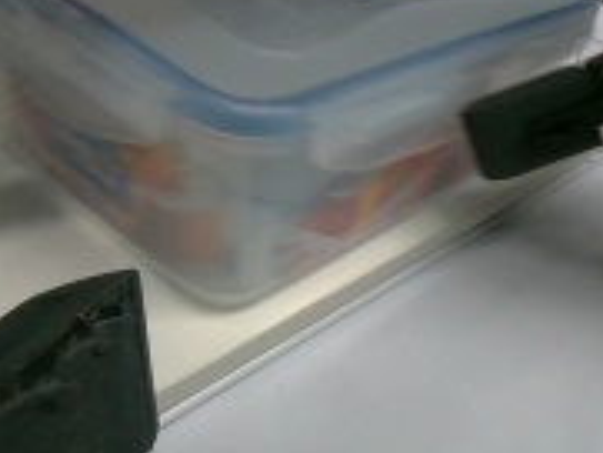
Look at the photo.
Distance (the spot at x=68, y=174, the spot at x=301, y=11) (centimetres) = 8.6
the spot at x=571, y=234 rearward offset from the spot at x=228, y=421 (centimetres) = 9.2
camera range to the spot at x=411, y=188 (centimetres) = 24.4
farther from lens, the spot at x=354, y=214 or the spot at x=541, y=221 = spot at x=541, y=221
the spot at x=301, y=11 depth value (centimetres) = 21.9
